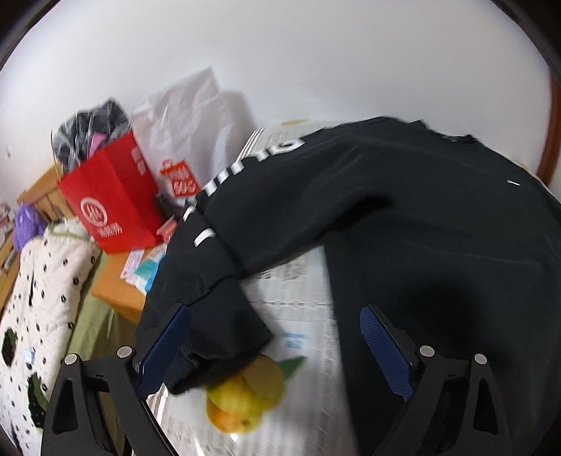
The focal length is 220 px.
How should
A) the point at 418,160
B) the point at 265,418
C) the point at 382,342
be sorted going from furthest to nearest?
the point at 418,160 > the point at 265,418 > the point at 382,342

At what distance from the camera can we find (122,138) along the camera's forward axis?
1.137 ft

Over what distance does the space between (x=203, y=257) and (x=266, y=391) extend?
0.11 meters

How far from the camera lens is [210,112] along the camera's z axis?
0.38 m

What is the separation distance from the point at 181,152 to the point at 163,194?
13.3cm

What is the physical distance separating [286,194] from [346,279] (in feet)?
0.31

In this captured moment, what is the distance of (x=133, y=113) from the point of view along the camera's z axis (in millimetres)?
305

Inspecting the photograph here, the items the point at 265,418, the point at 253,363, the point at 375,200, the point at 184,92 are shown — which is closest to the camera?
the point at 265,418

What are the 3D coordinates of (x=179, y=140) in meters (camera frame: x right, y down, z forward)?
(-0.196, -0.176, 0.372)

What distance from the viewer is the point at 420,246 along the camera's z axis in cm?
16.3

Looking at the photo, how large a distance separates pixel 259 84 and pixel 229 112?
95mm

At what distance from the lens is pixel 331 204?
0.18 meters

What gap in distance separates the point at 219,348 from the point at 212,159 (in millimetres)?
401

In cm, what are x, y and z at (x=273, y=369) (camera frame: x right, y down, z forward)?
(-0.5, 9.6, 12.5)

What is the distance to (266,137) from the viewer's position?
0.40 meters

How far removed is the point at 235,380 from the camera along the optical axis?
0.12 metres

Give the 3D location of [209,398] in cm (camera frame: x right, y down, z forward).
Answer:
(-4.9, 11.6, 10.9)

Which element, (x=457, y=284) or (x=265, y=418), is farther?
(x=457, y=284)

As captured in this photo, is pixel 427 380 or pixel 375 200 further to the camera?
pixel 375 200

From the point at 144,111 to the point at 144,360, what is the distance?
0.42 meters

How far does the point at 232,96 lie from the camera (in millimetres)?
432

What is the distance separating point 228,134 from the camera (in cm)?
43.3
